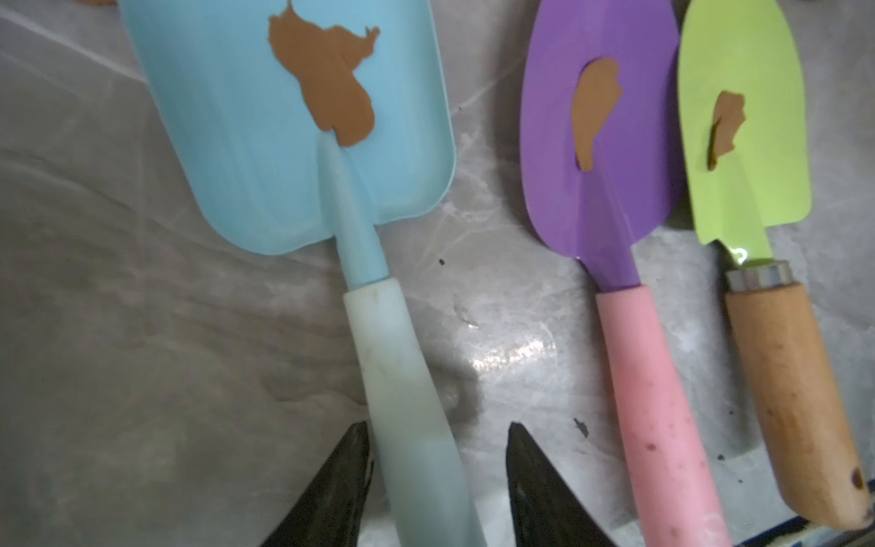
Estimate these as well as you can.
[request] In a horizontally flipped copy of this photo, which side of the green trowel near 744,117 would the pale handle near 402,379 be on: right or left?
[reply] right
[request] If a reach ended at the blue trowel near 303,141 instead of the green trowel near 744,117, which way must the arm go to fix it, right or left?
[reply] right
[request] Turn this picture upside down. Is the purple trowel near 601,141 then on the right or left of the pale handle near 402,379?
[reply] left
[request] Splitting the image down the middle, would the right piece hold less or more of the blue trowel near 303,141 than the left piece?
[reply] less
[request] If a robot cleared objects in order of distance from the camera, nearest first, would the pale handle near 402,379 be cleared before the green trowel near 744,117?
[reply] yes
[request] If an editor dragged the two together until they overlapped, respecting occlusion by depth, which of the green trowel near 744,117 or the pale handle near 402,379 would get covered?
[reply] the green trowel
